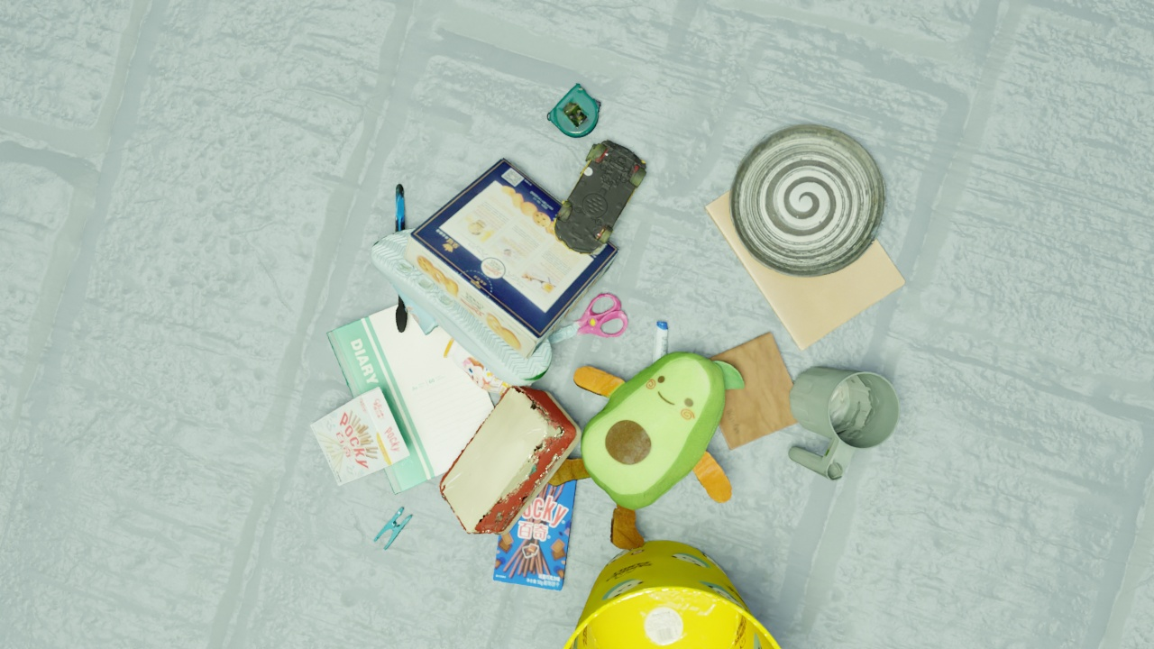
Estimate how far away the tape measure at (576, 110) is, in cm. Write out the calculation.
Opposite edges: (593, 97), (561, 131)
Real size ~ 5.6 cm
Apparent size = sqrt((593 - 561)**2 + (131 - 97)**2) = 47 px
Focal length ~ 830 px
Distance from the camera = focal length * real size / apparent size = 830 * 5.6 / 47 = 98.9 cm
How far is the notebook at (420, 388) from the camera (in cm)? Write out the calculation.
Opposite edges: (373, 313), (442, 474)
Real size ~ 21.0 cm
Apparent size = sqrt((442 - 373)**2 + (474 - 313)**2) = 175 px
Distance from the camera = focal length * real size / apparent size = 830 * 21.0 / 175 = 99.6 cm
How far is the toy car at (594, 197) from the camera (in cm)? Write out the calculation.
Opposite edges: (626, 147), (569, 248)
Real size ~ 13.5 cm
Apparent size = sqrt((626 - 569)**2 + (248 - 147)**2) = 116 px
Distance from the camera = focal length * real size / apparent size = 830 * 13.5 / 116 = 96.6 cm
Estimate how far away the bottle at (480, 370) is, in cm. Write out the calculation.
Opposite edges: (445, 346), (503, 393)
Real size ~ 8.8 cm
Apparent size = sqrt((503 - 445)**2 + (393 - 346)**2) = 75 px
Distance from the camera = focal length * real size / apparent size = 830 * 8.8 / 75 = 97.4 cm
